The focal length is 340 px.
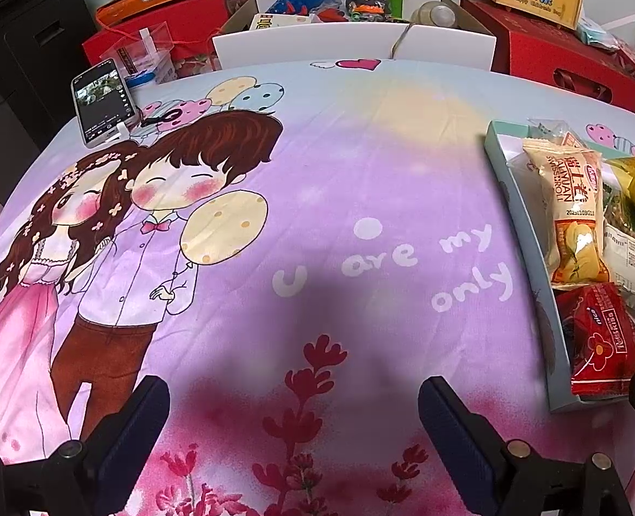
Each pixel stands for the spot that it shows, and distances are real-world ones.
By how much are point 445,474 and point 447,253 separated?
5.30 inches

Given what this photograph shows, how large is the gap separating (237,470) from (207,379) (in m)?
0.055

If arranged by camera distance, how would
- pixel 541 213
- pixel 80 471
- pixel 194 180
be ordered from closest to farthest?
pixel 80 471, pixel 541 213, pixel 194 180

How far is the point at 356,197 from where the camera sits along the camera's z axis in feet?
0.785

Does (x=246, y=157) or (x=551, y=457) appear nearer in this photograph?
(x=551, y=457)

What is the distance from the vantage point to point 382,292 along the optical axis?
19.7 cm

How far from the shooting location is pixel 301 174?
25.6 cm

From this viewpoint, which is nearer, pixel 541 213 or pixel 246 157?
pixel 541 213

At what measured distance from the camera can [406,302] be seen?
192mm

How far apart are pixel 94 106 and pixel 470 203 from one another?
1.467 ft

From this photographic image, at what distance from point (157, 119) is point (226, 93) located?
8.5cm

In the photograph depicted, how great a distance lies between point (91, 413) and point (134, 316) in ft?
0.243

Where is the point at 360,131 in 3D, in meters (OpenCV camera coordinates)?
(0.040, -0.114, 0.283)

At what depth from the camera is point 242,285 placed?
0.206 m

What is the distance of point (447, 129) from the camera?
0.281 m

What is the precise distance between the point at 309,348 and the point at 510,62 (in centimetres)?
52.3

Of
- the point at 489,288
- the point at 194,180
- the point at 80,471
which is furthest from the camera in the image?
the point at 194,180

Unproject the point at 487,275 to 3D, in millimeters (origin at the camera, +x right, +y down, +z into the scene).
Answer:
(111, 9, 197)

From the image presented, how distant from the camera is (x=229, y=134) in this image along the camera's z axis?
0.298 m

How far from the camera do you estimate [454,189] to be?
238 millimetres

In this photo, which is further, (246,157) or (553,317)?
(246,157)

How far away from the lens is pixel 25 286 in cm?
22.2

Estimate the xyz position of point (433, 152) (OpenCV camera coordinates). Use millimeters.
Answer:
(98, -90, 263)
